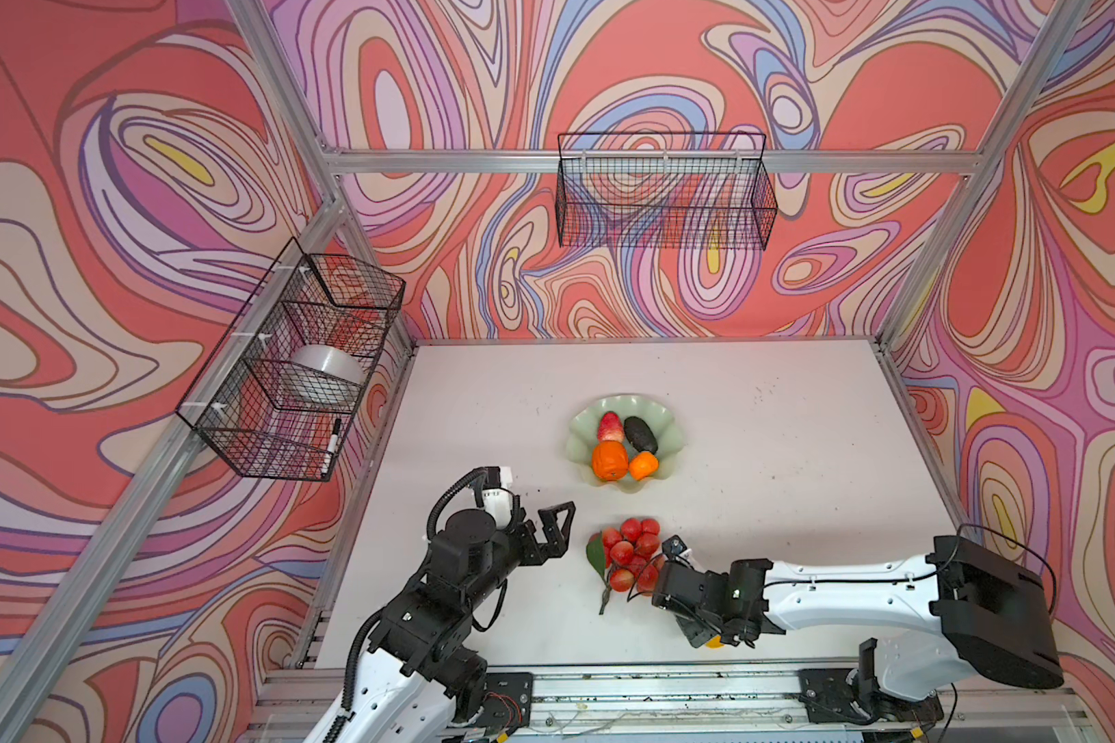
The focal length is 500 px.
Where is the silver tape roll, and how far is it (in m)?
(319, 366), 0.757 m
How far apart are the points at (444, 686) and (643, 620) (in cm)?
32.0
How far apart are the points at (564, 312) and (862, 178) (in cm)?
69.5
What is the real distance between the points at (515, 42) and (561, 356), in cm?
65.8
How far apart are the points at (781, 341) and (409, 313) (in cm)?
92.6
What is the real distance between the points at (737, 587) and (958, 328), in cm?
78.2
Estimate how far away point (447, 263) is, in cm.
110.6
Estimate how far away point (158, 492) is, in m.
0.58
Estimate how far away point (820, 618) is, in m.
0.53
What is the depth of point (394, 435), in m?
1.07
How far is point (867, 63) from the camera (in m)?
0.83
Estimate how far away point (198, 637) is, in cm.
64.4
